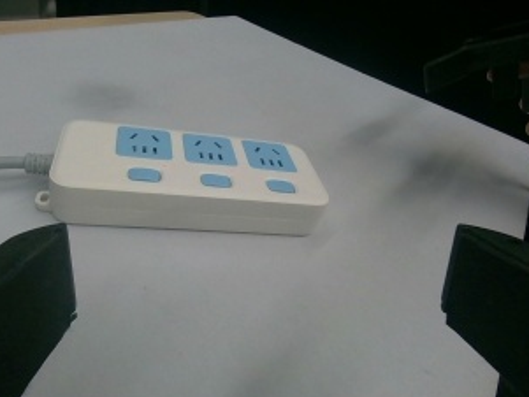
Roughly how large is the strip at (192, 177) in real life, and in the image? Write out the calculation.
True size: about 16.3 cm
Opposite edges: (49, 171), (321, 184)
Size in pixels = sqrt((321 - 49)^2 + (184 - 171)^2) = 272 px
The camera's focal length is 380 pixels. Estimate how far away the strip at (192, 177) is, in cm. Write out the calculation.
Distance = focal length * true size / size in pixels = 380 * 16.3 / 272 = 22.8 cm
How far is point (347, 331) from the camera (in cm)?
20.0
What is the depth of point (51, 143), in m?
0.269
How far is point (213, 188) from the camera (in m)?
0.221
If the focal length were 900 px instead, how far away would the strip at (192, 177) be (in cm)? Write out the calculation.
Distance = focal length * true size / size in pixels = 900 * 16.3 / 272 = 53.9 cm
